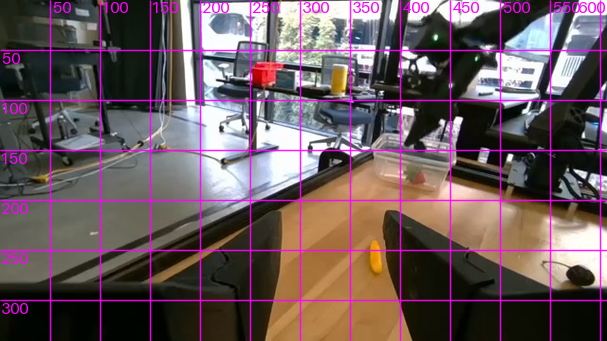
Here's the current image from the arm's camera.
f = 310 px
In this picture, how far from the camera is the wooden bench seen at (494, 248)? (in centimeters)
Depth: 45.4 cm.
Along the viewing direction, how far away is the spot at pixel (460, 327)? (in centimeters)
Around 6.2 cm.
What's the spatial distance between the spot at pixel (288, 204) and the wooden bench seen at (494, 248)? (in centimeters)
Just about 32.4 cm.
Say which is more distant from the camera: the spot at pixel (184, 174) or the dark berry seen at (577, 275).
Looks like the spot at pixel (184, 174).
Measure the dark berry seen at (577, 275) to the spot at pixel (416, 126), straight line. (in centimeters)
They're about 33.3 cm apart.
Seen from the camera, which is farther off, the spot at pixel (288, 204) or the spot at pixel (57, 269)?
It would be the spot at pixel (57, 269).
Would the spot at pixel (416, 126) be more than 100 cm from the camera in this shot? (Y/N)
N
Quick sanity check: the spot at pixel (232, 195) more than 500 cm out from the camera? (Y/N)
N
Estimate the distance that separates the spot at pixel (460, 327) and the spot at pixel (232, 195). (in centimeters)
The distance is about 240.5 cm.
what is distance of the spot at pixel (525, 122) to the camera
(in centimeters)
It's about 102.6 cm away.
